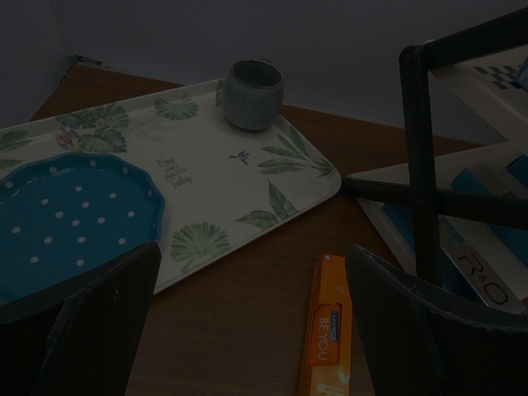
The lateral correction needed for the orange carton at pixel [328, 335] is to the right.
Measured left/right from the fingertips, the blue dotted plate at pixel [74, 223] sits 207 millimetres to the left.
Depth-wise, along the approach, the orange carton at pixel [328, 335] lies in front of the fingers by 33 millimetres.
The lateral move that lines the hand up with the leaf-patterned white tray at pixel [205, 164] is 81 millimetres to the left.
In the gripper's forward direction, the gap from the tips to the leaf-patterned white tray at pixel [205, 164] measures 265 millimetres.
